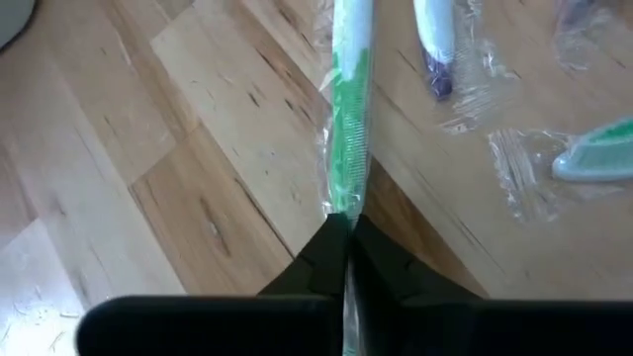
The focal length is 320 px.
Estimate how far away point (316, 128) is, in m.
0.115
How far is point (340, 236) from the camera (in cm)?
8.9
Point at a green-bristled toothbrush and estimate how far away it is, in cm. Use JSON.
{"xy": [343, 141], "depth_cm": 10.9}
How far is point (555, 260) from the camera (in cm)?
9.5
